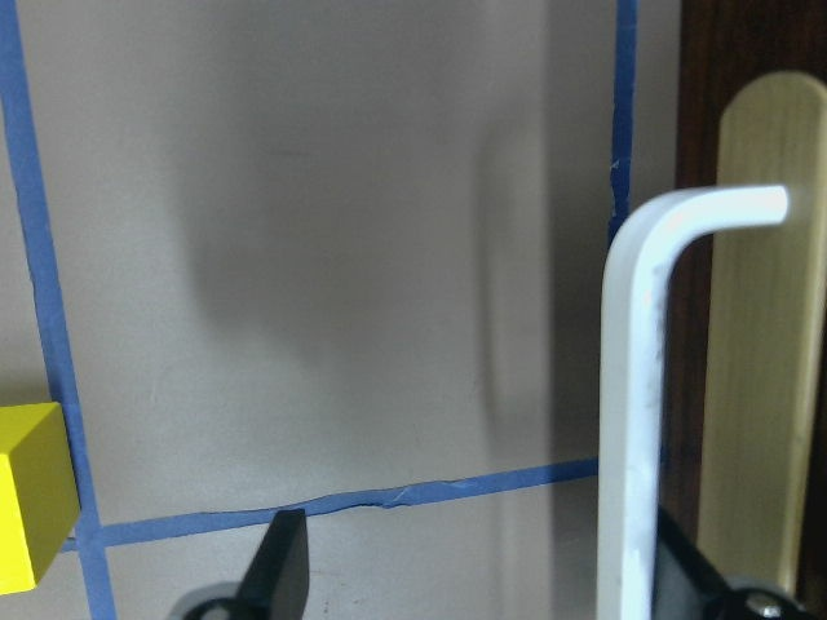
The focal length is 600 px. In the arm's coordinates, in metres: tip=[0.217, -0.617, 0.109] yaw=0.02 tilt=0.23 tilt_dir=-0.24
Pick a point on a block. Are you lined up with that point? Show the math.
Block: pixel (39, 491)
Going straight down, the gripper lands at: (390, 398)
Gap right in the image ≈ -0.133 m
Gap up in the image ≈ -0.012 m
Image right, in the arm's axes = (cos(yaw), sin(yaw)) = (cos(0.02), sin(0.02)) = (1.000, 0.020)
Image up, in the arm's axes = (-sin(yaw), cos(yaw)) = (-0.020, 1.000)
Move = gap right × image right + gap up × image up = -0.133 × (1.000, 0.020) + (-0.012) × (-0.020, 1.000) = (-0.133, -0.015) m
Goal = tip + move = (0.217, -0.617) + (-0.133, -0.015) = (0.084, -0.632) m
Distance to move = √((-0.133)² + (-0.015)²) = 0.134 m
Lined up (within 0.02 m)? 0.134 ≥ 0.02, so no
